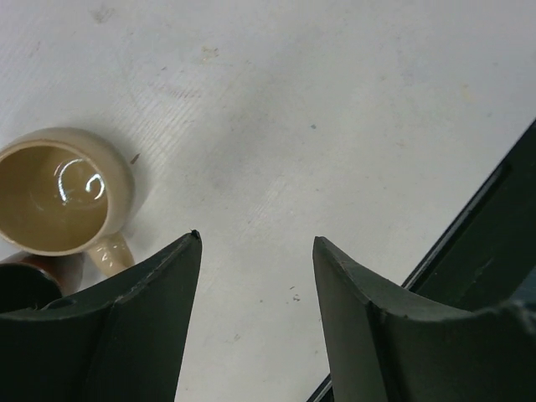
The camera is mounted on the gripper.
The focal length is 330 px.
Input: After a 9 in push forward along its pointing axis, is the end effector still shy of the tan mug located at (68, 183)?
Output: No.
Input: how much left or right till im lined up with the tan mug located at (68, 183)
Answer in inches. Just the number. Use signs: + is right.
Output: -7.2
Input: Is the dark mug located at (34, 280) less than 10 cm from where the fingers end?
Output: No.
